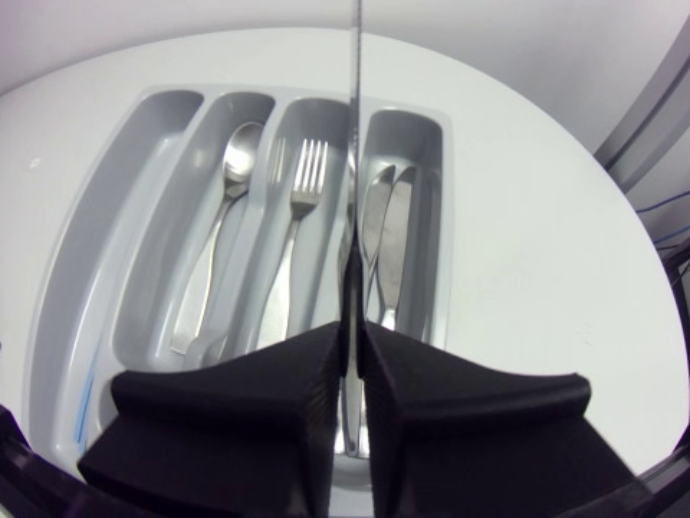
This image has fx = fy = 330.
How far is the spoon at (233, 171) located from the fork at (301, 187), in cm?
Estimated: 6 cm.
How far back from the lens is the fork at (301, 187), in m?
It's roughly 0.25 m from the lens.
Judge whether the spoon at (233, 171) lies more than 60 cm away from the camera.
Nope.
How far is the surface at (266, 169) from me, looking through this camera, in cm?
22 cm.
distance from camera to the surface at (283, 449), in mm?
I'd estimate 46 mm.
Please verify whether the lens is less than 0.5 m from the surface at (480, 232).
Yep.
